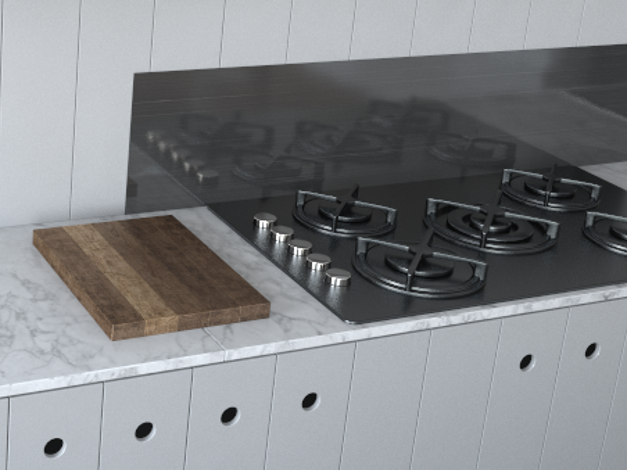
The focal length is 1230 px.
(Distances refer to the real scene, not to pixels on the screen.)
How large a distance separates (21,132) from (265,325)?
2.00 ft

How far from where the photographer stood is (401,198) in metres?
2.71

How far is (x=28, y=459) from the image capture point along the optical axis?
188cm

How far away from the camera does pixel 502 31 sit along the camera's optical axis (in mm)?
2783

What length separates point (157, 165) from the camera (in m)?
2.46

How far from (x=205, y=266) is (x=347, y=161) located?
1.96ft

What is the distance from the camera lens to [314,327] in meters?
2.11

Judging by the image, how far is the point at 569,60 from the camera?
292cm

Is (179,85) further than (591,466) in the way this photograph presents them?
No

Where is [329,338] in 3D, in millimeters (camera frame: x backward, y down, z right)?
(-2095, 172, 25)

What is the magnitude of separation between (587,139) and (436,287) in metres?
0.93

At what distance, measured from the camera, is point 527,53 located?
2843mm

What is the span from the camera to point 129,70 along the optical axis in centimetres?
234

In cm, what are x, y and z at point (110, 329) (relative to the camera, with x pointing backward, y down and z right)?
(-197, 15, -32)

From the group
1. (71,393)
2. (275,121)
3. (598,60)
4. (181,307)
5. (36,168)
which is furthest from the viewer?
(598,60)

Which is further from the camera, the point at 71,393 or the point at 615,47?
the point at 615,47

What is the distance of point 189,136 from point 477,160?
750 mm

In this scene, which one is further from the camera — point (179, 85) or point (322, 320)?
point (179, 85)

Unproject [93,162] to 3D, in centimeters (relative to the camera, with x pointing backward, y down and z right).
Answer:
(-238, -14, -43)

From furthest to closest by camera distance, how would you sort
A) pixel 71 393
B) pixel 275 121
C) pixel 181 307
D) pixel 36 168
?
pixel 275 121 > pixel 36 168 > pixel 181 307 > pixel 71 393

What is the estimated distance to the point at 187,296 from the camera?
2.09 metres

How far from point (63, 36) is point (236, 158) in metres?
0.48

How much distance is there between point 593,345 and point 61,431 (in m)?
1.79
